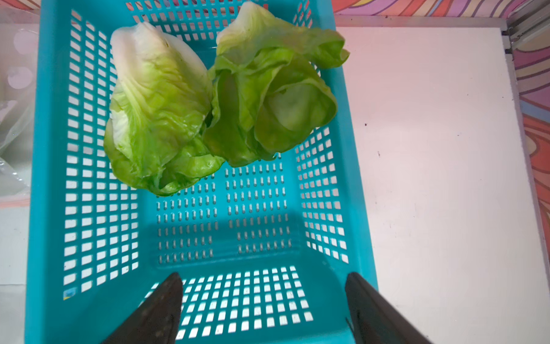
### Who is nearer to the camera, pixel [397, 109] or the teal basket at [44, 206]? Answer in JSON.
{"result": "teal basket at [44, 206]"}

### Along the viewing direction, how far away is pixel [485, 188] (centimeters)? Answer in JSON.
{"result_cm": 29.7}

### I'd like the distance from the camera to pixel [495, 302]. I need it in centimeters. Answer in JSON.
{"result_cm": 27.7}

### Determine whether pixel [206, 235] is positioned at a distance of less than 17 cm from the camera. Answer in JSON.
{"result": false}

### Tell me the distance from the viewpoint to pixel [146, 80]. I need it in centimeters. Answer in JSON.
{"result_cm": 18.4}

